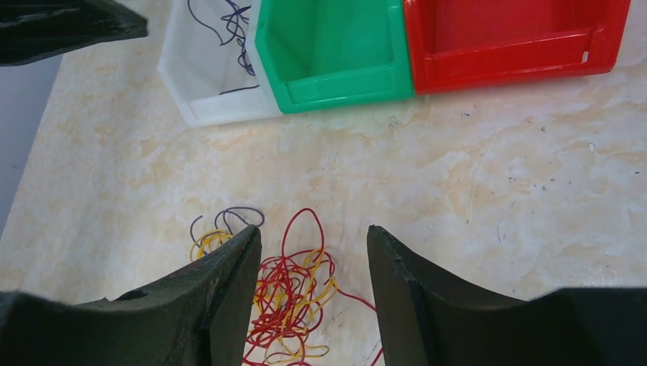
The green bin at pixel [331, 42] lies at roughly 33.4 centimeters from the camera.
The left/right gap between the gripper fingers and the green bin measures 1.2 centimeters right.
